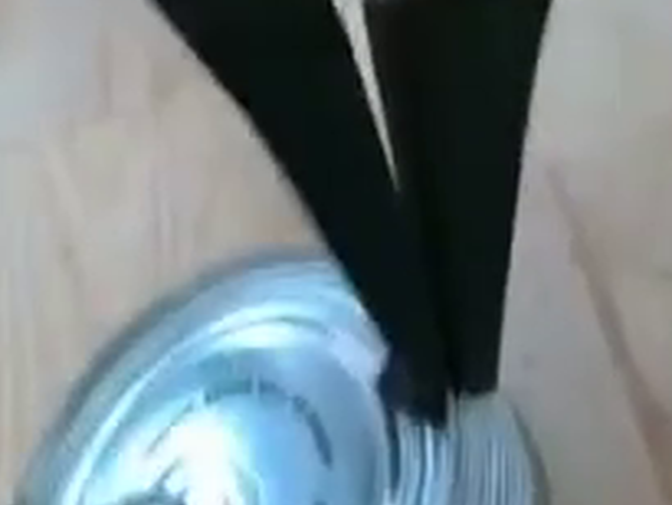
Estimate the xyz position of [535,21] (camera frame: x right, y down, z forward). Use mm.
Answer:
(22, -25, 120)

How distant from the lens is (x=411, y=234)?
129 millimetres

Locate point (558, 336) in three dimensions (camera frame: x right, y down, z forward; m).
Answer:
(0.044, 0.017, 0.207)

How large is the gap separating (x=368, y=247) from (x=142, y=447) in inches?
2.20

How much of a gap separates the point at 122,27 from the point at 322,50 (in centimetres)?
22.4

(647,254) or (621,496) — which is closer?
(621,496)

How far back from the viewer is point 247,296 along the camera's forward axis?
0.540ft

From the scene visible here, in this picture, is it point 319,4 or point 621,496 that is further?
point 621,496

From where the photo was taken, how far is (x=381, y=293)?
128mm

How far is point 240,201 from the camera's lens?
0.262 m

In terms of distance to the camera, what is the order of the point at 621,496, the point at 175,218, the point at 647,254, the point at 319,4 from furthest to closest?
the point at 175,218
the point at 647,254
the point at 621,496
the point at 319,4

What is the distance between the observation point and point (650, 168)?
0.229 m

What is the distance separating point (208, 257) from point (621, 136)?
0.322 feet

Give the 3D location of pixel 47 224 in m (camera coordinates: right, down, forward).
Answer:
(-0.072, -0.006, 0.278)

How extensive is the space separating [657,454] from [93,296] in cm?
13.7

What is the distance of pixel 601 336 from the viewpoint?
0.670 feet

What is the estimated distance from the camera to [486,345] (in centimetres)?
13.4

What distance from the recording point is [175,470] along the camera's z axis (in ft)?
0.507

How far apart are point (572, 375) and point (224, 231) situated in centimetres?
9.5

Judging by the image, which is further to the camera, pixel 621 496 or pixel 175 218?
pixel 175 218

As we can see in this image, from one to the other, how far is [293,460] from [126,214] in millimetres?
138

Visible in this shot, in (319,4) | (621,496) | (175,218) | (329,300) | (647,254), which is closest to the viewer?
(319,4)

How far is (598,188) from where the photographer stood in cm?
22.9
